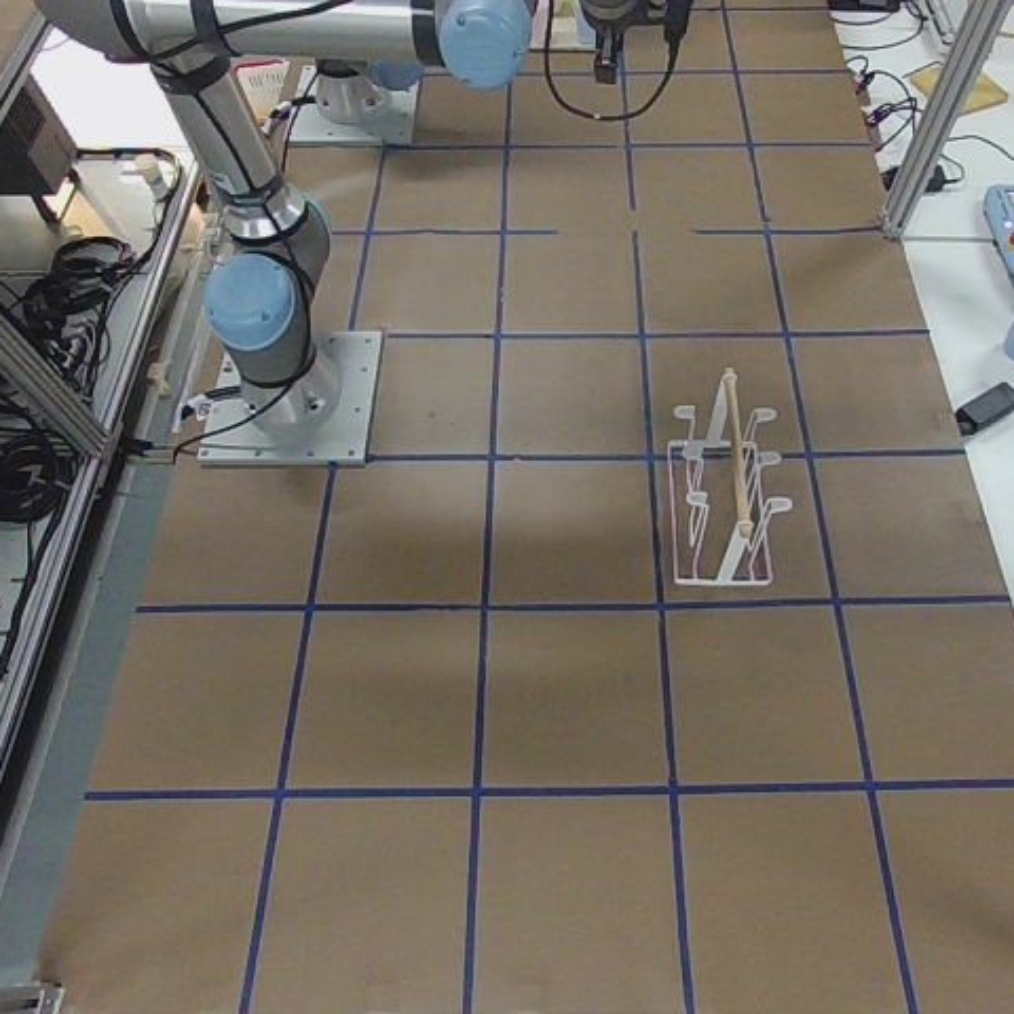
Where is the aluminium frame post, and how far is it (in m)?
(977, 43), 1.099 m
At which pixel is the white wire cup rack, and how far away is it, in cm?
(721, 518), 111.2 cm
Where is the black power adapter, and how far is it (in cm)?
(1002, 396), 130.0 cm
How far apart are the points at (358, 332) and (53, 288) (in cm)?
146.4
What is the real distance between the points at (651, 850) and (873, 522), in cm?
54.8
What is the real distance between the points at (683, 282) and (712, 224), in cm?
16.2
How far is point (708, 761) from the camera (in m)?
0.958
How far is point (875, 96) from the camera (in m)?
1.730
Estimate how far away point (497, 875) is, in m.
0.899
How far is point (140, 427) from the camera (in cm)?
217.7
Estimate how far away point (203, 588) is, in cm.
107.8
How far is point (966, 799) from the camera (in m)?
0.934
